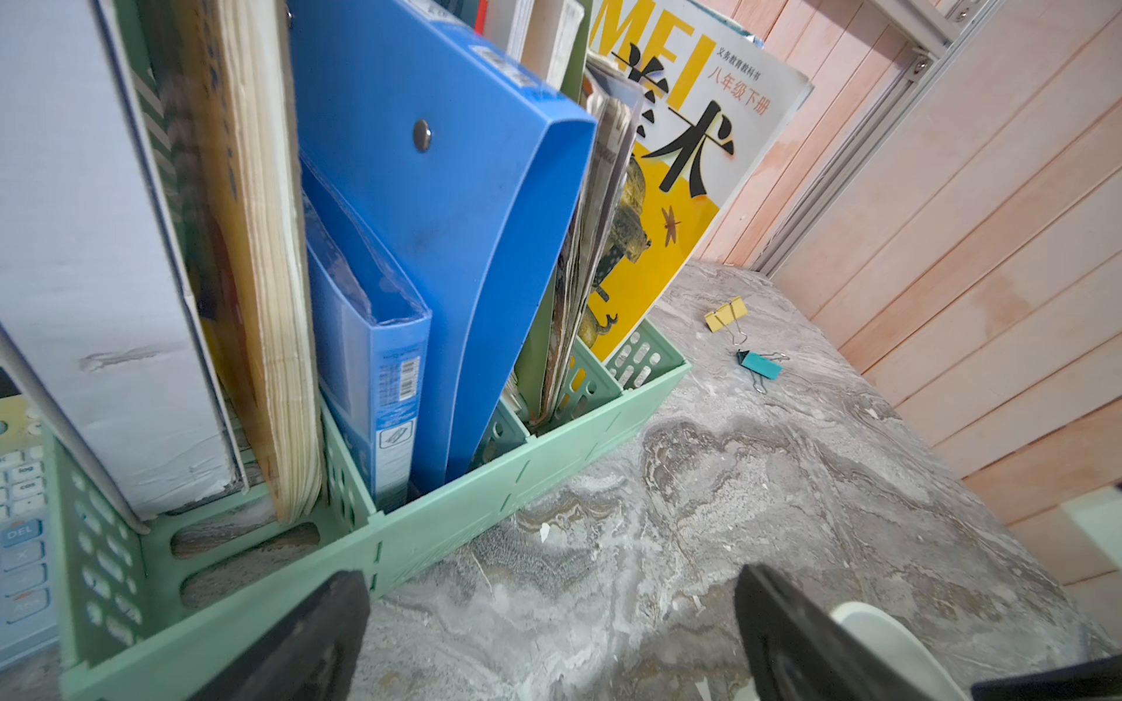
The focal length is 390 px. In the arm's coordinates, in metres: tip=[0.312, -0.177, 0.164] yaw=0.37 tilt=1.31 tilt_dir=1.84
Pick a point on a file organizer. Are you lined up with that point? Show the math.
File organizer: at (465, 195)
Going straight down, the gripper lands at: (446, 698)
Gap right in the picture ≈ -0.041 m (measured parallel to the ground, though from here the point appears right of the landing spot)
Gap up in the picture ≈ 0.073 m
Picture right, in the arm's axes = (cos(yaw), sin(yaw)) = (cos(0.37), sin(0.37)) = (0.932, 0.362)
Picture up, in the arm's axes = (-sin(yaw), cos(yaw)) = (-0.362, 0.932)
Move = gap right × picture right + gap up × picture up = -0.041 × (0.932, 0.362) + 0.073 × (-0.362, 0.932) = (-0.065, 0.053) m
New position = tip + move = (0.312, -0.177) + (-0.065, 0.053) = (0.247, -0.124) m
Distance to move = √((-0.065)² + 0.053²) = 0.084 m
Lined up (within 0.02 m)? 0.084 ≥ 0.02, so no
